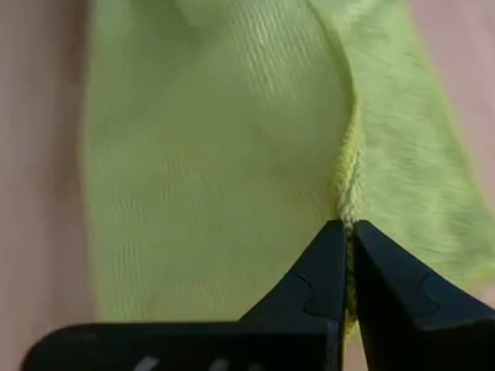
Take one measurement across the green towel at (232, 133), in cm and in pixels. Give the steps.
Real size ≈ 18.2 cm
Edge pixels: (85, 133), (454, 133)
Size in pixels = 454 − 85 = 369 px
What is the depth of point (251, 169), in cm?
17.4
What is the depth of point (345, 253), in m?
0.085
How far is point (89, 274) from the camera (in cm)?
15.4
